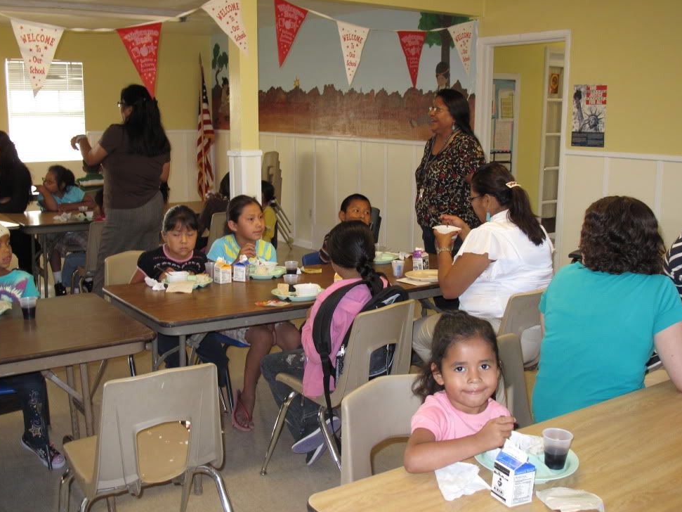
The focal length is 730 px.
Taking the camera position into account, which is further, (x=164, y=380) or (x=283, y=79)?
(x=283, y=79)

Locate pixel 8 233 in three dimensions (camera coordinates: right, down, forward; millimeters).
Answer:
(-1475, -98, 3243)

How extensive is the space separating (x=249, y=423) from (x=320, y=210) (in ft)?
17.2

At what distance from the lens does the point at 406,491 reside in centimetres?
157

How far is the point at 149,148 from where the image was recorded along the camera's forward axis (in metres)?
4.95

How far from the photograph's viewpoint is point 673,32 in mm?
5103

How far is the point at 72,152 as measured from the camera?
10.1m

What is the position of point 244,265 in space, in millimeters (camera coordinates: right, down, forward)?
(-505, 49, 3815)

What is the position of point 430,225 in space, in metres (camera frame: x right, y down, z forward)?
(0.61, -0.21, 4.94)

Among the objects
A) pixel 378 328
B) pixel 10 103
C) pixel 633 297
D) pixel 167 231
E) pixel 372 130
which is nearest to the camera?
pixel 633 297

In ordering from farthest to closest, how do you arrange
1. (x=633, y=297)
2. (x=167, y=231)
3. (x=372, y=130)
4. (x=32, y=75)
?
(x=372, y=130)
(x=32, y=75)
(x=167, y=231)
(x=633, y=297)

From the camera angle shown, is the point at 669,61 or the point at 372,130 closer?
the point at 669,61

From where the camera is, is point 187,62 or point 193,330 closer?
point 193,330

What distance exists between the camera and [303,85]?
866 centimetres

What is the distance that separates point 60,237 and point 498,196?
411 cm

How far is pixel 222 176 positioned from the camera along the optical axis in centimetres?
1083

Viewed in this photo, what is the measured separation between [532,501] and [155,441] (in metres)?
1.43

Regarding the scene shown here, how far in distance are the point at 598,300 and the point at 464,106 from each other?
2.85 metres

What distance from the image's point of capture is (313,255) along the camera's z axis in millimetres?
4324

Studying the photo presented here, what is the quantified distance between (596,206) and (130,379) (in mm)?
1474

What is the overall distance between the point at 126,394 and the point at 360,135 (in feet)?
20.3

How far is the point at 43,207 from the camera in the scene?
6318 mm

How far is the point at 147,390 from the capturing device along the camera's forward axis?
2.13 metres
